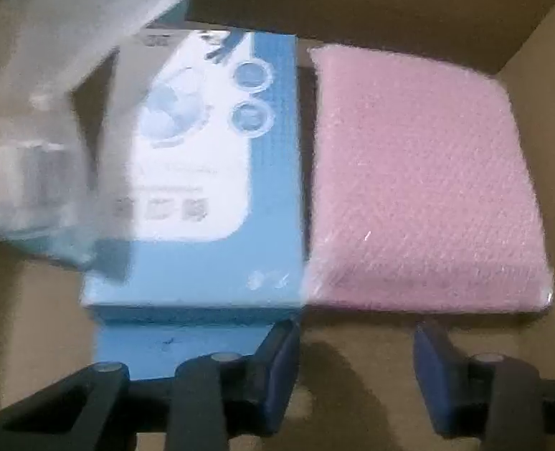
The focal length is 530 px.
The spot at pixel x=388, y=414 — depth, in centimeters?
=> The depth is 17 cm.
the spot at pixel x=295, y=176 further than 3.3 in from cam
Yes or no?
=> Yes.
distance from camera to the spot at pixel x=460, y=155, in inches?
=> Somewhere near 7 in.
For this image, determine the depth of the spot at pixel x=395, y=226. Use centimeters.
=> 16 cm or so.
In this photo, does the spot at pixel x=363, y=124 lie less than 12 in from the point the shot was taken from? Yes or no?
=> Yes.
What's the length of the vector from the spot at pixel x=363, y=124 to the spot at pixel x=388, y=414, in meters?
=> Close to 0.10 m.
